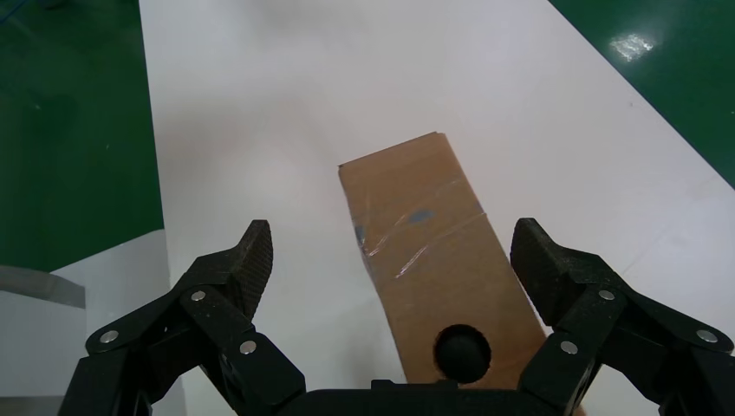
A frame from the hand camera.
Input: Check whether the point at (22, 259) lies at a greater depth than the point at (359, 354). Return a boolean.
Output: True
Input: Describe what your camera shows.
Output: Two black gripper fingers reach over a white surface with a piece of brown cardboard on it, which has clear tape and a round black spot, and a green floor is visible beyond.
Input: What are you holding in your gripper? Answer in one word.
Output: Nothing
Input: Depth check: is the point at (432, 251) in front of the point at (118, 346) from the camera's point of view? Return a boolean.
Output: False
Input: How far are the point at (432, 251) and the point at (322, 103) from each other? Reply in plain English.
Output: The distance separating the point at (432, 251) and the point at (322, 103) is roughly 39.1 centimetres.
Input: What distance is the point at (287, 64) from the camera at? Reply in plain English.
Output: Seen from the camera, the point at (287, 64) lies at a depth of 53.5 centimetres.
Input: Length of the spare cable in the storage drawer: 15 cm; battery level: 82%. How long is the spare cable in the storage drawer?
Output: 15 cm
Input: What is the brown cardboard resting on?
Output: It is resting on a white surface.
